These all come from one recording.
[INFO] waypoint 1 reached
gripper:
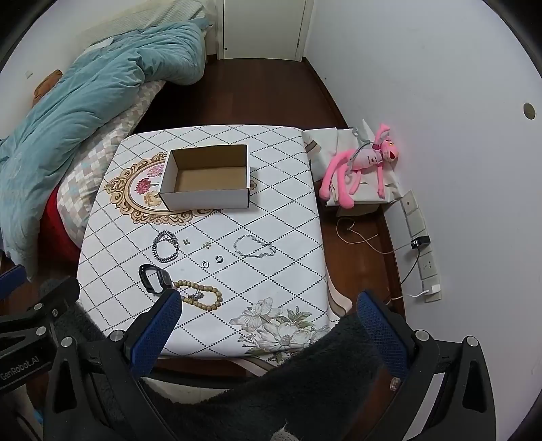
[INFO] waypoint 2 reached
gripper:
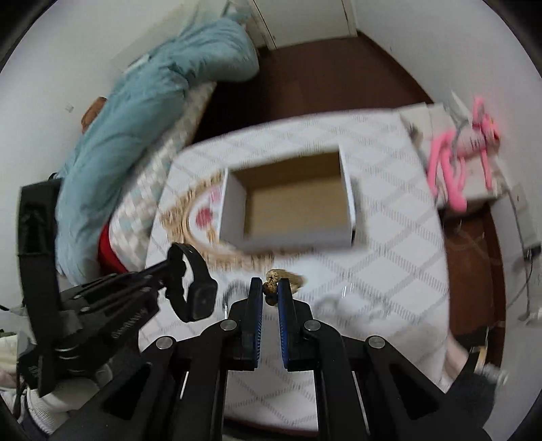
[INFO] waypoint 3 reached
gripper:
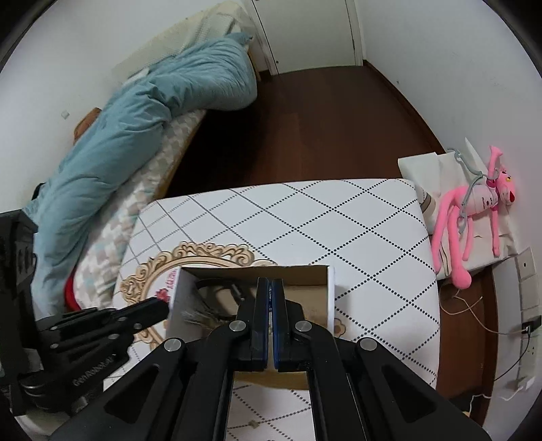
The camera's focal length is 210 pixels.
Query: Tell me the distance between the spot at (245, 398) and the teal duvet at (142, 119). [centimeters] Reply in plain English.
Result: The distance is about 65.7 cm.
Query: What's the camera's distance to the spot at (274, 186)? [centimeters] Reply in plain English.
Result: Maybe 35.0 cm.
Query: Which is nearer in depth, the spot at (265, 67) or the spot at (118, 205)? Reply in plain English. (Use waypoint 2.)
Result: The spot at (118, 205) is in front.
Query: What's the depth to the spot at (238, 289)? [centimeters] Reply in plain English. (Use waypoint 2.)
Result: Estimated at 32.8 cm.
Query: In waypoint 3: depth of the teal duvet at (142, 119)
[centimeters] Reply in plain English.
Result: I'd estimate 44.0 cm.
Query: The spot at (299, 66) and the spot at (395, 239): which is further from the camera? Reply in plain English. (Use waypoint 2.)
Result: The spot at (299, 66) sits farther back.
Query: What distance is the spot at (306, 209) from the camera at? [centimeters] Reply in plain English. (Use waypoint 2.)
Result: It's about 33.4 cm away.
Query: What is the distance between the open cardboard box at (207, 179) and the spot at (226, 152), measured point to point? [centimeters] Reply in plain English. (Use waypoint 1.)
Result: Just about 7.6 cm.
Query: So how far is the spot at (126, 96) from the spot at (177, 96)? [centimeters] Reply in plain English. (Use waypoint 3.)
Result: About 17.9 cm apart.
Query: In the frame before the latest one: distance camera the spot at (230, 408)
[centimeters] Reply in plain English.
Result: Roughly 25.3 cm from the viewpoint.
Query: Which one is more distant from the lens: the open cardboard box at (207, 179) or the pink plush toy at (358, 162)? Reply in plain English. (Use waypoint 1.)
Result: The more distant is the pink plush toy.
